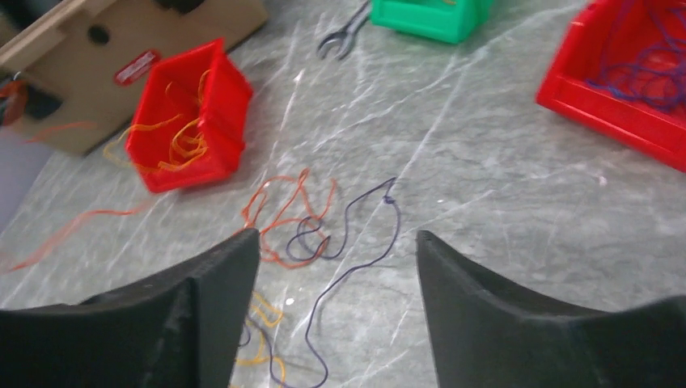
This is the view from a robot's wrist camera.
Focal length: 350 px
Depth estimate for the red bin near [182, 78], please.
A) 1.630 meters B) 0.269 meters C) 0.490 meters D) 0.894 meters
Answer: C) 0.490 meters
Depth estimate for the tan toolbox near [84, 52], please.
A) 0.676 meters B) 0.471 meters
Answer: B) 0.471 meters
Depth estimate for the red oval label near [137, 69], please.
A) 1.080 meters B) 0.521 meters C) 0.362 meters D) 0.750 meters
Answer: B) 0.521 meters
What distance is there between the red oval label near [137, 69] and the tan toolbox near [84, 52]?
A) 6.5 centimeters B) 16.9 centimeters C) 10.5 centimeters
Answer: A) 6.5 centimeters
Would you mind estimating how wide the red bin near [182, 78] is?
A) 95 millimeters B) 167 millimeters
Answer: B) 167 millimeters
